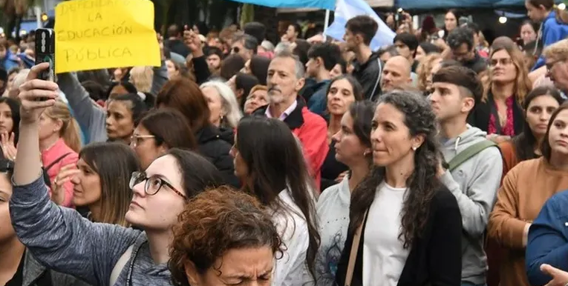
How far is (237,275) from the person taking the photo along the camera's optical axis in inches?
119

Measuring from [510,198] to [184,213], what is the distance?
2557mm

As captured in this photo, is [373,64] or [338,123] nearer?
[338,123]

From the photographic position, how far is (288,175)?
15.7 ft

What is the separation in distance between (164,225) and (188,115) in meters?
3.17

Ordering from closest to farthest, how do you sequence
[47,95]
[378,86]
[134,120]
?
[47,95] → [134,120] → [378,86]

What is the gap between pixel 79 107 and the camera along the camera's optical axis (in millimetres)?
7575

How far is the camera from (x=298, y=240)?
4.60m

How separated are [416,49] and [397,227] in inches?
296

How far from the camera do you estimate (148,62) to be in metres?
6.16

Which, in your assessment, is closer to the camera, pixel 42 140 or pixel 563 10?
pixel 42 140

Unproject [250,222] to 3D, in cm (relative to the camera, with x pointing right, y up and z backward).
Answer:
(-10, -23, -310)

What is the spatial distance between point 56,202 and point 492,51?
3554mm

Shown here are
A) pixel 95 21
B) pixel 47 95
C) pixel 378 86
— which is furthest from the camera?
pixel 378 86

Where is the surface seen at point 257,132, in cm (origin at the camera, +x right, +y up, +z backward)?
(-12, 5, -481)

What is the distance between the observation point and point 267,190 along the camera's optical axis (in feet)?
15.4

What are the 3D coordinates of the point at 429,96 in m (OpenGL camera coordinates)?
(0.83, 0.26, -6.01)

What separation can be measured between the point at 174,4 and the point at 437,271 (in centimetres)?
2158

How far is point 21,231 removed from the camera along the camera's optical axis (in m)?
3.62

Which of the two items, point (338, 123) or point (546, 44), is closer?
point (338, 123)

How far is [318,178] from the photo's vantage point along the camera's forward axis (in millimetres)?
7178

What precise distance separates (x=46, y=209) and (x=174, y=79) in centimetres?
328

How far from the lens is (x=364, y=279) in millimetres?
4838
